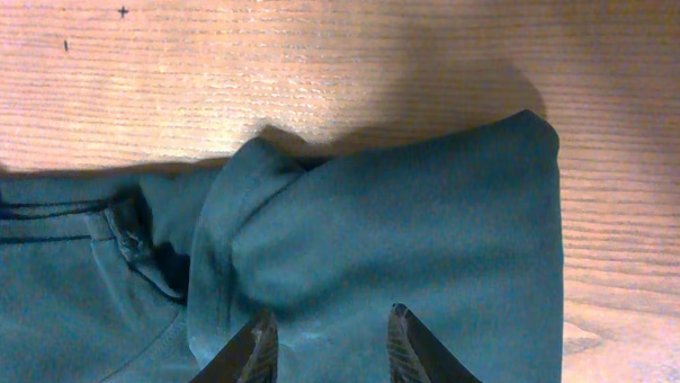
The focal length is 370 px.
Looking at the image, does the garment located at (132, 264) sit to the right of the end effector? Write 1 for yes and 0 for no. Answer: 0
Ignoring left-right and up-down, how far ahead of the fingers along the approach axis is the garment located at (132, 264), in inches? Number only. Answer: 3.9
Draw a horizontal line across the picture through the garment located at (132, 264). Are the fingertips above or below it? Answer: below
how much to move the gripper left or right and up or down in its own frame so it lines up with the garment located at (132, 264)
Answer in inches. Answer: 4.4 to the left; 1.8 down
